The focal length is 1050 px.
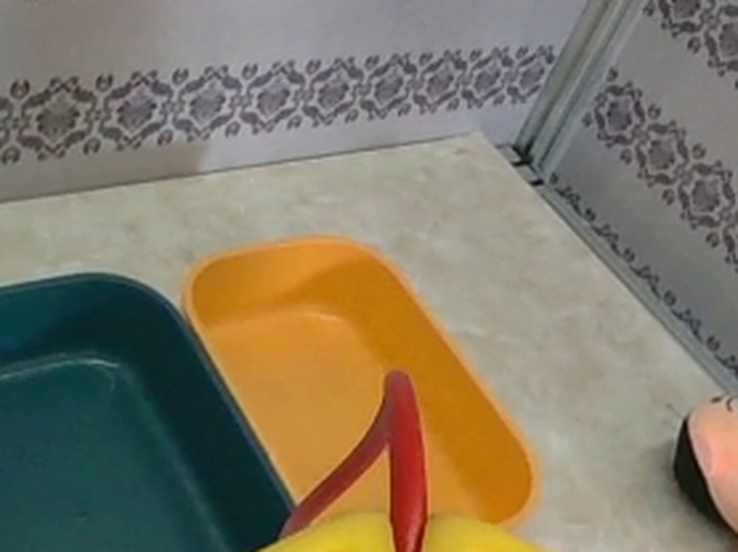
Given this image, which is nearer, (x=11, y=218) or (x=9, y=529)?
(x=9, y=529)

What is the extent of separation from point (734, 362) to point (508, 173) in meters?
0.271

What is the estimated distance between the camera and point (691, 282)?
977 mm

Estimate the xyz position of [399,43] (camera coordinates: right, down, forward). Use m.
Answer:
(0.026, -0.196, 0.869)

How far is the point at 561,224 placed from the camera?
96.4 centimetres

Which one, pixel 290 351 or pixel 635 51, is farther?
pixel 635 51

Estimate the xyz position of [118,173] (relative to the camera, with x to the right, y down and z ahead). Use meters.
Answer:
(-0.190, -0.079, 0.797)

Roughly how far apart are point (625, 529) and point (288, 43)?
16.95 inches

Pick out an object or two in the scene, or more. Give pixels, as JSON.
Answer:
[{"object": "red cable", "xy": [410, 486]}]

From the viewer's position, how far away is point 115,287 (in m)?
0.643

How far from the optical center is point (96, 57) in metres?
0.706

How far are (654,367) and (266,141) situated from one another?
1.211 ft

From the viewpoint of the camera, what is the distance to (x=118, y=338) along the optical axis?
66.3cm

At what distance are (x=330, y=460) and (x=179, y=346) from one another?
125 millimetres

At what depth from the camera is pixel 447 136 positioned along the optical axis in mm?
1008

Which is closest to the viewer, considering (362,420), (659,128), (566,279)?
(362,420)

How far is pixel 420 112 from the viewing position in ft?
3.123

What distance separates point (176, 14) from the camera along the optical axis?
0.717 meters
